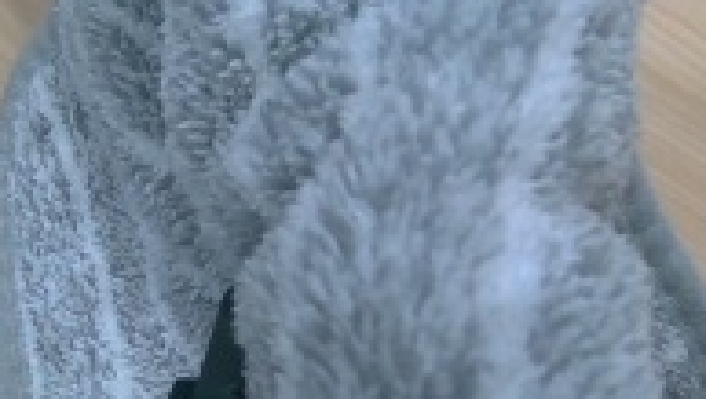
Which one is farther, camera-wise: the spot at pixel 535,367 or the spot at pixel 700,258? The spot at pixel 700,258, by depth.
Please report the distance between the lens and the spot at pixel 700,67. It's 24.4 centimeters away.
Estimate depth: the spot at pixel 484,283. About 7.0 centimeters.
